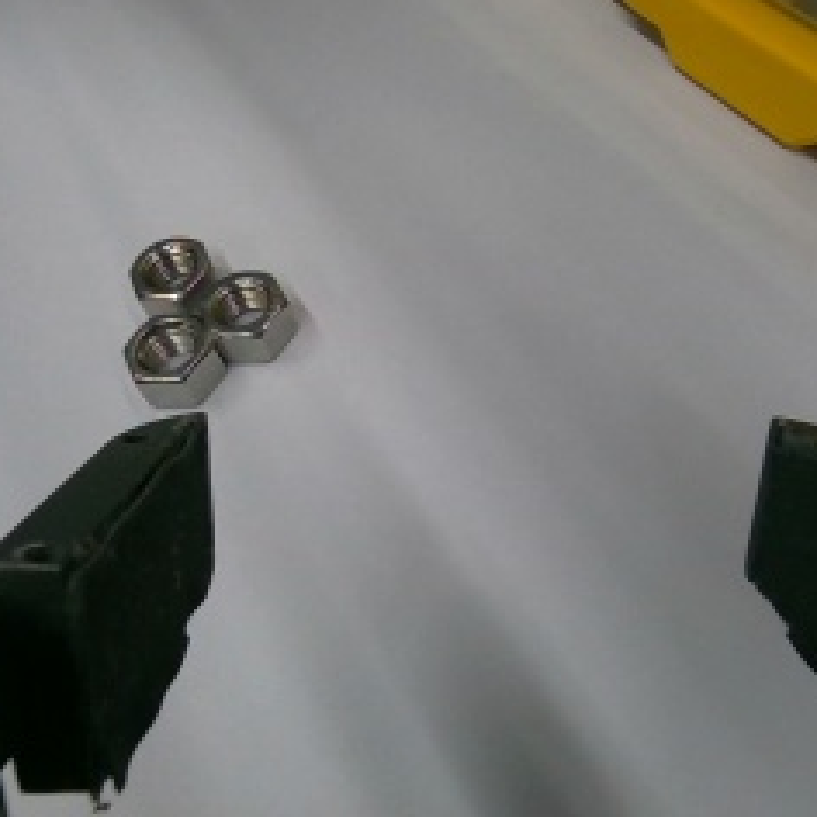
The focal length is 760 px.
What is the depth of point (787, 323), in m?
0.185
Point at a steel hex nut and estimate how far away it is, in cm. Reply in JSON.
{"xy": [171, 271], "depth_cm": 20.4}
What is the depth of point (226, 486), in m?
0.177
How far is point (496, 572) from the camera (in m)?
0.160
